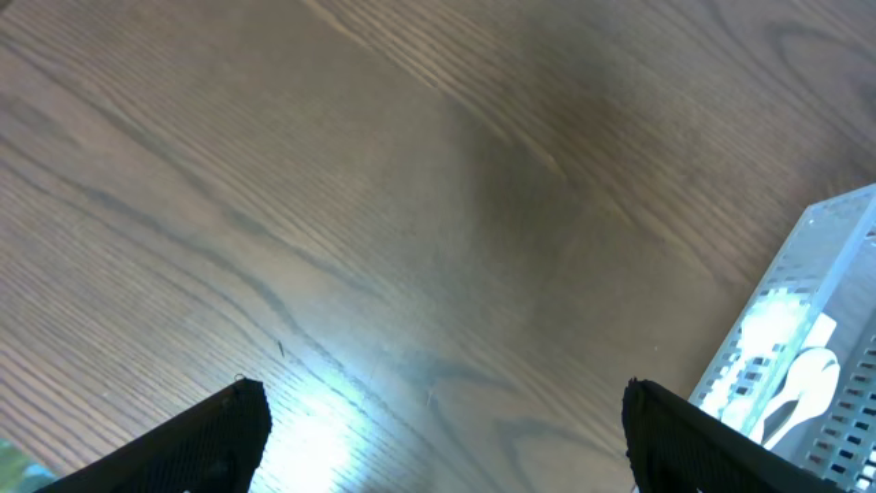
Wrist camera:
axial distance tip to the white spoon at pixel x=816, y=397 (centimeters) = 21.1
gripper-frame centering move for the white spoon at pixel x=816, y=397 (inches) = right: 12.6, then down: 8.2
